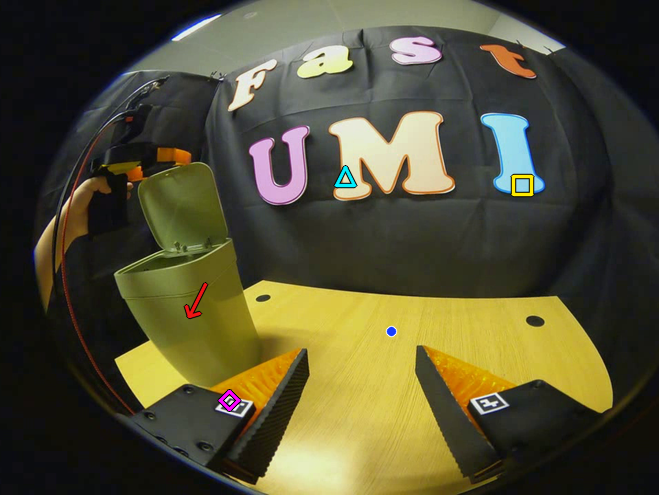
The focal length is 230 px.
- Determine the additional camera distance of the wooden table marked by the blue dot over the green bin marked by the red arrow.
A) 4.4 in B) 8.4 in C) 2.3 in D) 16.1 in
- B) 8.4 in
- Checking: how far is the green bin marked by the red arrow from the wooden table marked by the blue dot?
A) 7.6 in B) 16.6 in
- B) 16.6 in
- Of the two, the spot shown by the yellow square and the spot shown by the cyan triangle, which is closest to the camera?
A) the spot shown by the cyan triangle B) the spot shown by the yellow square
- B) the spot shown by the yellow square
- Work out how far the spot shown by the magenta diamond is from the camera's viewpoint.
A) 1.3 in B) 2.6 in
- B) 2.6 in
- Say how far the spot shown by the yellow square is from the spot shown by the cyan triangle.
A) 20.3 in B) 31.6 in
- A) 20.3 in
